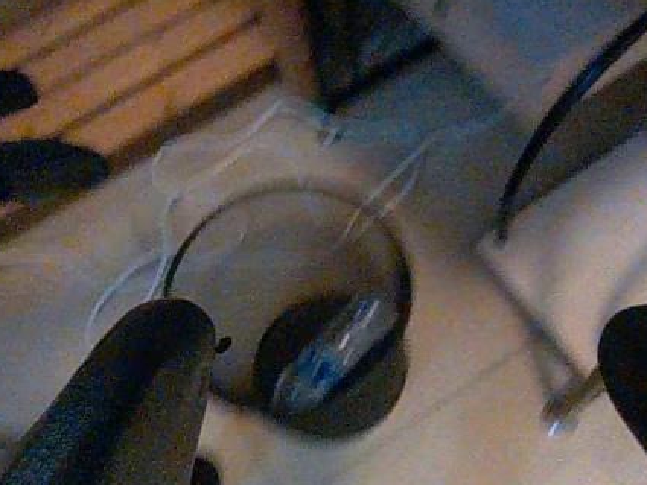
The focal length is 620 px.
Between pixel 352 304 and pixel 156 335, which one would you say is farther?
pixel 352 304

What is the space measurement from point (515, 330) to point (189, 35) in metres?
0.63

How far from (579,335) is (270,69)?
596 millimetres

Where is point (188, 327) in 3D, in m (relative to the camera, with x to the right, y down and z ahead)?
(-0.020, 0.013, 0.092)

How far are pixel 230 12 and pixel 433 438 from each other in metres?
0.68

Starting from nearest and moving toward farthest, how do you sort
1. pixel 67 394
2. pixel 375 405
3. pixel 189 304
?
pixel 67 394 < pixel 189 304 < pixel 375 405

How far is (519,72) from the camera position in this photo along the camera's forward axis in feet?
1.86

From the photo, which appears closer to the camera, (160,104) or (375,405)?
(375,405)

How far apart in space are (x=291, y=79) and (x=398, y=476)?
1.882 ft

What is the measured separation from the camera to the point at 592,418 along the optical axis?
0.71 m

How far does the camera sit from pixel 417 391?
0.77m

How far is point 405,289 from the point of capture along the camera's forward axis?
0.56 m

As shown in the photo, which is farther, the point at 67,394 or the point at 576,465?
the point at 576,465

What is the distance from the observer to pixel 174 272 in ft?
2.03

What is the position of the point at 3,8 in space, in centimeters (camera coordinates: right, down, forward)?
(-50.6, -37.2, 103.5)

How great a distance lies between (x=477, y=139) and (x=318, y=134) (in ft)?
0.81

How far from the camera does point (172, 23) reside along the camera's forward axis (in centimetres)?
95.5

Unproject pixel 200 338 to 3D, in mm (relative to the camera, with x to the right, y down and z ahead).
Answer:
(-18, 15, 94)

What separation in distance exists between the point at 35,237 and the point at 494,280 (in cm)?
71.1

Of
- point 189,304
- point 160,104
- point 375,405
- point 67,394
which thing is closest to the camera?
point 67,394

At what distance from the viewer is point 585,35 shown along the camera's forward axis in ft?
1.77

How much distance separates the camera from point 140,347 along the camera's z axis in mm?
82

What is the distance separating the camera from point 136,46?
948 millimetres
